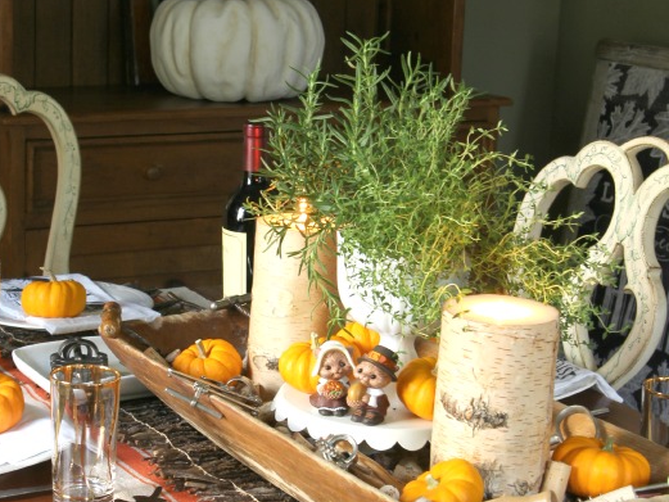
How wide do my fingers need to spread to hold the birch bark candle at (496, 388)? Round it.

0.1 meters

Need depth of the birch bark candle at (496, 388) from the camera.
[A] 3.5 meters
[B] 1.0 meters
[C] 0.5 meters
[D] 1.9 meters

[D]

What distance separates the green foliage sprig from the camera?
[A] 0.8 meters
[B] 1.3 meters
[C] 2.0 meters

[C]

